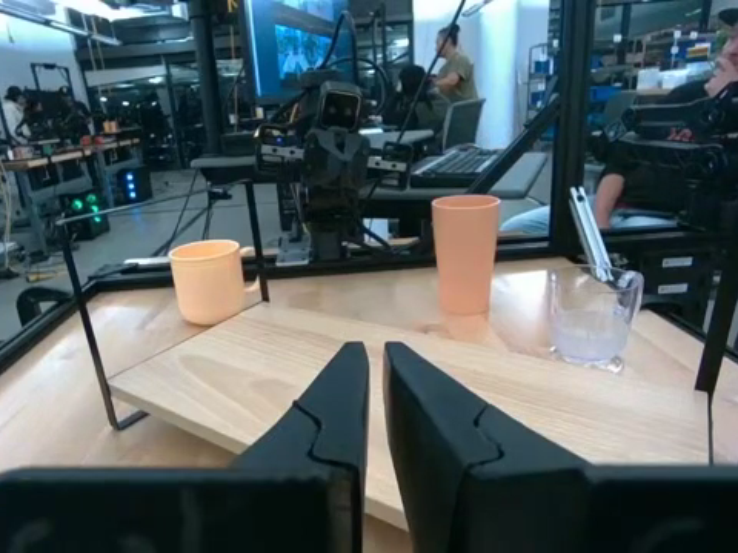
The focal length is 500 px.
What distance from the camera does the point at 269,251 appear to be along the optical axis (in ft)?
2.750

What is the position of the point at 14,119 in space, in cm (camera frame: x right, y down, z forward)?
(-302.9, -134.9, 400.7)

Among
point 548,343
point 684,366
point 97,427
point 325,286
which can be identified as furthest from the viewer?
point 325,286

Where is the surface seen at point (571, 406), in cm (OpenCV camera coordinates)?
(13.0, 8.4, 33.1)

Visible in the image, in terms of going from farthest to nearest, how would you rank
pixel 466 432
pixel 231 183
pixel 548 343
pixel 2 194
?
pixel 2 194
pixel 231 183
pixel 548 343
pixel 466 432

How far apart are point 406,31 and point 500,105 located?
34.66 inches

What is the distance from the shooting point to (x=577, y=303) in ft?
1.442

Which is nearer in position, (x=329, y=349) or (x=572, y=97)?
(x=329, y=349)

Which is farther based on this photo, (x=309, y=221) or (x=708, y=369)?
(x=309, y=221)

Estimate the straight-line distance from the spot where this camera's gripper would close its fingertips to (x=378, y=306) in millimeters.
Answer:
525

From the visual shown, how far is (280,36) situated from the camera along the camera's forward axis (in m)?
1.194

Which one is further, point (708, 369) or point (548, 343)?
point (548, 343)

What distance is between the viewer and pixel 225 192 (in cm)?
128.0

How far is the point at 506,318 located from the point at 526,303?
53 mm

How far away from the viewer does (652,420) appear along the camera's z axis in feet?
1.026

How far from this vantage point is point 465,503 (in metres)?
0.061

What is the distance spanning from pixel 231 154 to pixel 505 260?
2.374ft

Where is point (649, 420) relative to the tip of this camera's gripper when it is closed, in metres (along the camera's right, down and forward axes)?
(0.168, 0.067, 0.203)

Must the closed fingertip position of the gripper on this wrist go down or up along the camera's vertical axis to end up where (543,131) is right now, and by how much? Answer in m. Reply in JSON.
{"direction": "up", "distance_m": 0.236}

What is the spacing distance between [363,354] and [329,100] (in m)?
0.533

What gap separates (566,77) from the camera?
2.378 feet

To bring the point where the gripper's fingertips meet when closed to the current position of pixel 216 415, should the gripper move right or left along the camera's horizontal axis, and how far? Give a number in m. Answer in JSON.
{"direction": "left", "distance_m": 0.108}

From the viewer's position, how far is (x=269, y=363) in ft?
1.336

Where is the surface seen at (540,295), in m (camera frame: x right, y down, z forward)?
(0.211, 0.024, 0.636)

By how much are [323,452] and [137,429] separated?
0.400 m

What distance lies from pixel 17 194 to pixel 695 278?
194.67 inches

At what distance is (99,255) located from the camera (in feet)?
13.239
